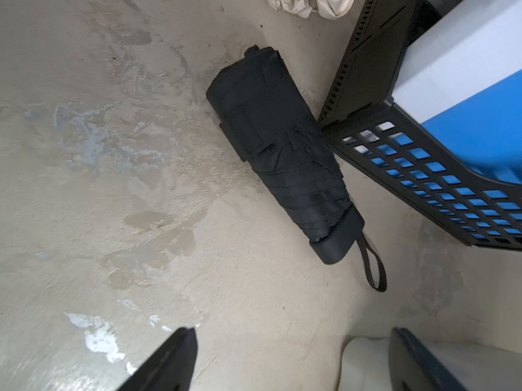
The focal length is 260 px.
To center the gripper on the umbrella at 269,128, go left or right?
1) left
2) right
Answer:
1) left
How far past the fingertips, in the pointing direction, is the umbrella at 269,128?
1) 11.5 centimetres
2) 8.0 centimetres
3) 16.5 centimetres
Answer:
1) 11.5 centimetres
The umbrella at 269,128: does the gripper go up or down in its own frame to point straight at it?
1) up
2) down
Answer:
1) up
